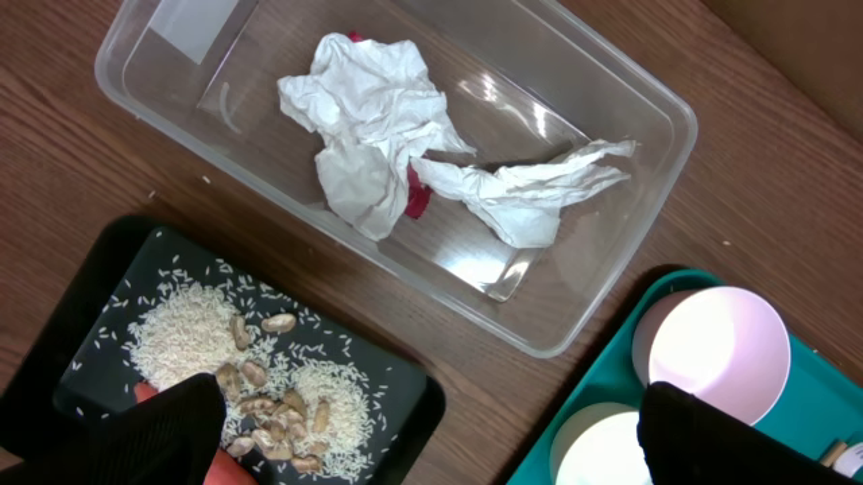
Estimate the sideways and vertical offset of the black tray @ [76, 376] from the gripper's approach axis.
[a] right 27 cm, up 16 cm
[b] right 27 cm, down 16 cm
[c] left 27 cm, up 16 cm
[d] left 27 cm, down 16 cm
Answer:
[d] left 27 cm, down 16 cm
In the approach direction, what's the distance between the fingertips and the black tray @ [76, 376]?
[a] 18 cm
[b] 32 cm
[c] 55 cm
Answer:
[a] 18 cm
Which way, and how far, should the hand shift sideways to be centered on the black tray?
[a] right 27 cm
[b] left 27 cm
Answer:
[b] left 27 cm
